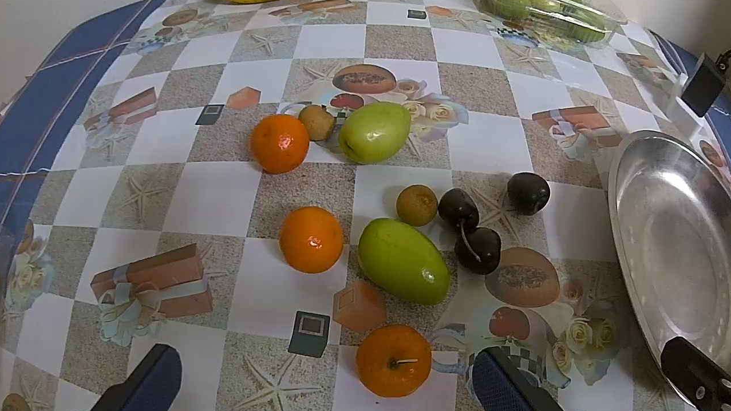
I'm curious how wide the green fruit seen at (x=398, y=257) is. Reply in plain English. That'd be about 3.5 cm.
Give an estimate of the overall length of the green fruit seen at (x=398, y=257). Reply in plain English. That's around 5.3 cm.
Which object, the small brown fruit seen at (x=418, y=204) or the small orange seen at (x=395, y=356), has more distance to the camera? Reply in plain English. Looks like the small brown fruit.
Between the small brown fruit seen at (x=418, y=204) and the small orange seen at (x=395, y=356), what's the distance? Reply in plain English. ~8.9 cm
